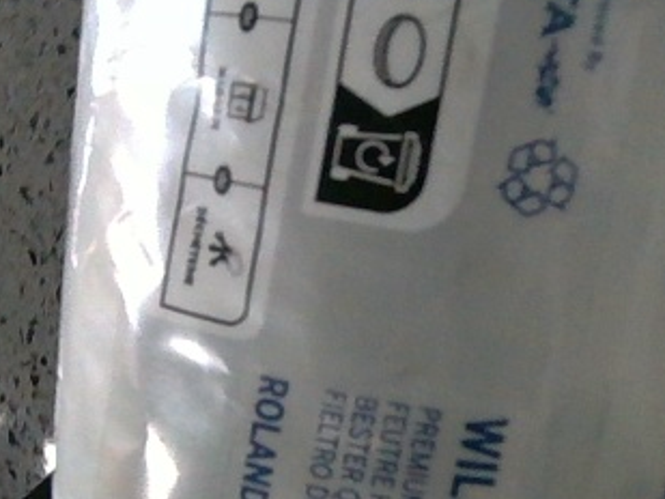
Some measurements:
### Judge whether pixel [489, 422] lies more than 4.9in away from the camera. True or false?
False

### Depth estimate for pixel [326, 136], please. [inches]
2.4in

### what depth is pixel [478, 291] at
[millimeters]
61mm

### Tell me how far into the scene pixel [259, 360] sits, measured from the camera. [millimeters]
63mm

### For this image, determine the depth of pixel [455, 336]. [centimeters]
6.1cm

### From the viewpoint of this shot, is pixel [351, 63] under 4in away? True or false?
True

